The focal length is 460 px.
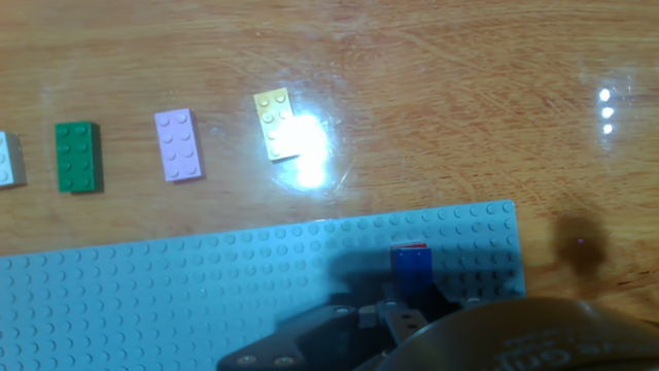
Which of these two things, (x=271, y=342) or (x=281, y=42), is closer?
(x=271, y=342)

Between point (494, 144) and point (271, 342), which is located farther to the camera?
point (494, 144)

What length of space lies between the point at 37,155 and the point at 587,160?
268 mm

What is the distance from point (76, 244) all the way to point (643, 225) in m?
0.28

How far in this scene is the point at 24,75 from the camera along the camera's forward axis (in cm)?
22.4

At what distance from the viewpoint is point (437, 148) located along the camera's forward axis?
23.1 centimetres

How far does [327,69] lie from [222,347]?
0.14 metres

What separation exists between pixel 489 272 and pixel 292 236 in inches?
3.79

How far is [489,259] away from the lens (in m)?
0.23

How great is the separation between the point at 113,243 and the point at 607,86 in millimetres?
255

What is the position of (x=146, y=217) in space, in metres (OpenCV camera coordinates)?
(-0.091, 0.015, 0.224)

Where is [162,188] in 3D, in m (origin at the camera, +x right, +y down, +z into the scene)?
(-0.084, 0.000, 0.225)

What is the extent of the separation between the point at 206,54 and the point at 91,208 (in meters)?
0.09

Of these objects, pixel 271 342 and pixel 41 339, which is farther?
pixel 41 339

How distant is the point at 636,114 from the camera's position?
0.771 feet

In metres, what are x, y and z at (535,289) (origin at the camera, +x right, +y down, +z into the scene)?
(0.098, 0.050, 0.230)

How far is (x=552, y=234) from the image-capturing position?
0.23m

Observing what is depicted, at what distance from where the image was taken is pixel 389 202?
0.23 meters

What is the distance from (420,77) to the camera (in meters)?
0.23

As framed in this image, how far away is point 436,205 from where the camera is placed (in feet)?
0.75

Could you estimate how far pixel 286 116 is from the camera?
0.721ft
